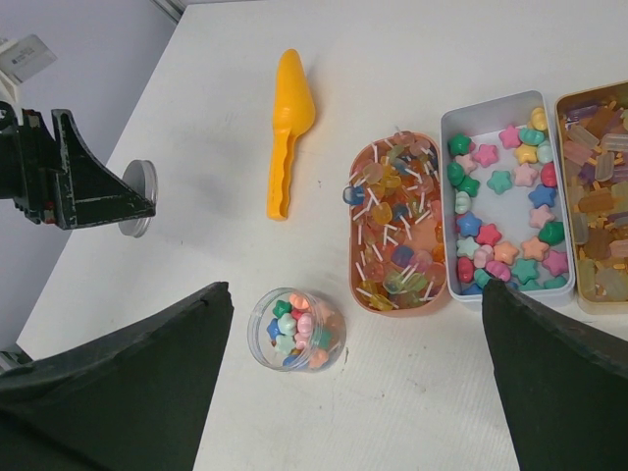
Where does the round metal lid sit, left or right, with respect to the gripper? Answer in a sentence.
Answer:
Compared with the jaws, the round metal lid is off to the left.
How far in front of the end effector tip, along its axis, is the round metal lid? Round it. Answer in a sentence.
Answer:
The approach-axis offset between the TCP and the round metal lid is 28 cm.
